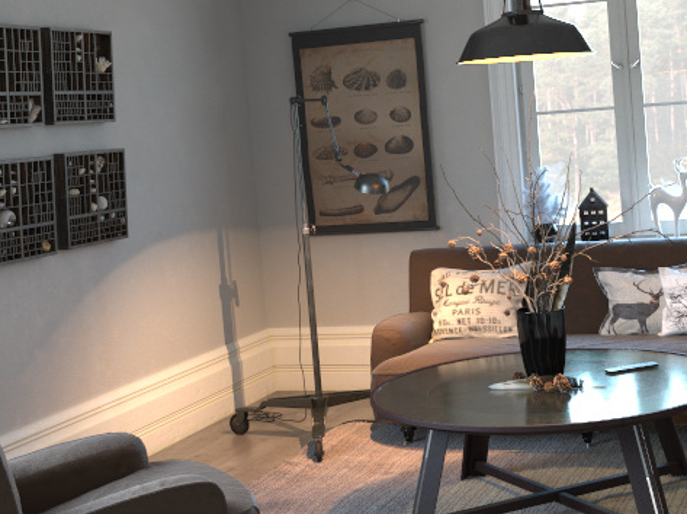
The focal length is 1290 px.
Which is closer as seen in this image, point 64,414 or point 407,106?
point 64,414

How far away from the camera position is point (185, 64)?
6.68 meters

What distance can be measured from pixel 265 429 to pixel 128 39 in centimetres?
202

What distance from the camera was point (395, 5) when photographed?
690 cm

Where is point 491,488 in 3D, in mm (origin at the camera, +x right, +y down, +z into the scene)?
(580, 902, 5055)

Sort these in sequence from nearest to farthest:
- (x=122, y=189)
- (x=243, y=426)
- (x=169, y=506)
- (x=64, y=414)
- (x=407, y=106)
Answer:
(x=169, y=506) < (x=64, y=414) < (x=122, y=189) < (x=243, y=426) < (x=407, y=106)

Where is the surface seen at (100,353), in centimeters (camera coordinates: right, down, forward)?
(-108, 43, 592)

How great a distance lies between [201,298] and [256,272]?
64cm

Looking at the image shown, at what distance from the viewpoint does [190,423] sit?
21.5 ft

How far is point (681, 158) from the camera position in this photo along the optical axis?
6.32 metres

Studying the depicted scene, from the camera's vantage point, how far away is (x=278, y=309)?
7.41 meters

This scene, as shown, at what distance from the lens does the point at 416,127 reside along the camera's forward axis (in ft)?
22.6

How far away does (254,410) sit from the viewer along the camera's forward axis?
634 cm

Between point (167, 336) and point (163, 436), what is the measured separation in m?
0.49

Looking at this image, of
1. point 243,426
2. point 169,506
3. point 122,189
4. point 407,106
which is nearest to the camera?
point 169,506

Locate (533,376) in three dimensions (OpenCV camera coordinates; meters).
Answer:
(0.68, 0.43, 4.62)

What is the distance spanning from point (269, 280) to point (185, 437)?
1.24 meters

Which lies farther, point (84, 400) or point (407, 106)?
point (407, 106)

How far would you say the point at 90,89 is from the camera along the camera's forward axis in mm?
5784

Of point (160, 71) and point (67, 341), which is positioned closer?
point (67, 341)

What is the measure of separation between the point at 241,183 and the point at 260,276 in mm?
556

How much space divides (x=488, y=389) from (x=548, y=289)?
16.5 inches

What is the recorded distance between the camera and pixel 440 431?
4.44m
